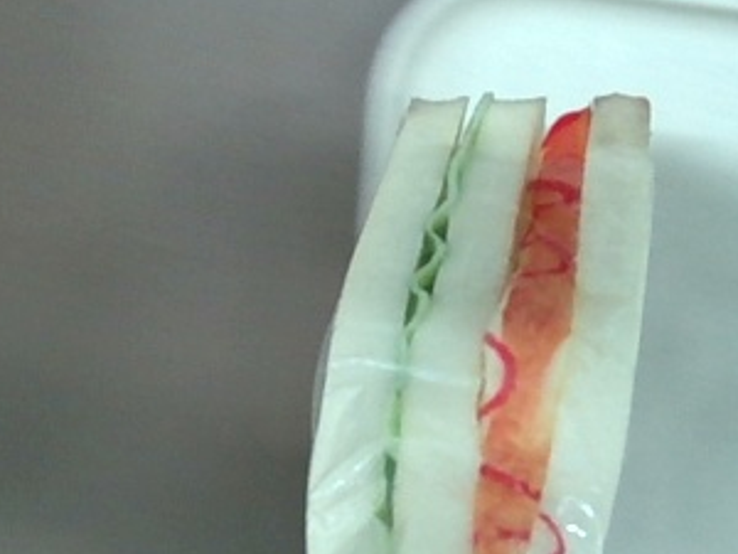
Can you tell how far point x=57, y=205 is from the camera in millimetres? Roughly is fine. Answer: 273
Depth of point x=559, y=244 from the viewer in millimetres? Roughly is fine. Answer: 143
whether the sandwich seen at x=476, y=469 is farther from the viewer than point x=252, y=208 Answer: no
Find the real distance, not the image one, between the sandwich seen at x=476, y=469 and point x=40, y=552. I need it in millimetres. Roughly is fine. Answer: 223
